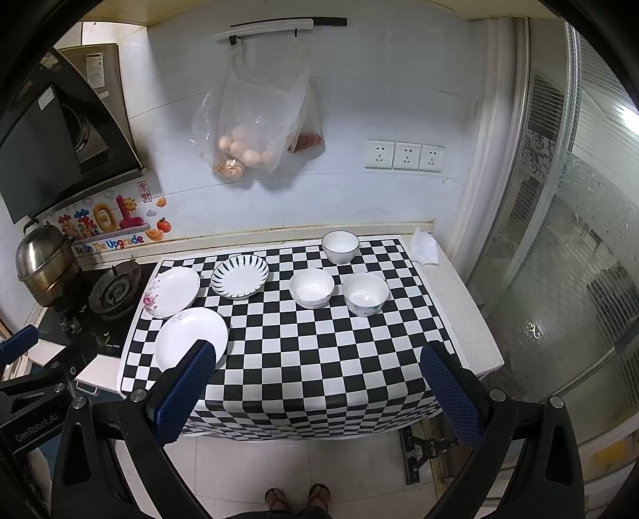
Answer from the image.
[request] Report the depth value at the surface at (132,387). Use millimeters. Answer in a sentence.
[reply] The surface at (132,387) appears at a camera distance of 438 millimeters.
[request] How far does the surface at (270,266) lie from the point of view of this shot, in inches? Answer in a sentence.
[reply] Relative to the camera, the surface at (270,266) sits at a depth of 30 inches.
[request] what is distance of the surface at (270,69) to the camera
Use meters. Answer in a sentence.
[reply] The estimated depth of the surface at (270,69) from the camera is 0.43 meters.
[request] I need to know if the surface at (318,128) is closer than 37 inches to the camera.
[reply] Yes.
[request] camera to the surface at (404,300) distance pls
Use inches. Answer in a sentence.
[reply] Along the camera's viewing axis, the surface at (404,300) is 25 inches out.
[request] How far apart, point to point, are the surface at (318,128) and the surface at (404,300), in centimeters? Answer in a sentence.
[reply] The straight-line distance between the surface at (318,128) and the surface at (404,300) is 52 centimeters.
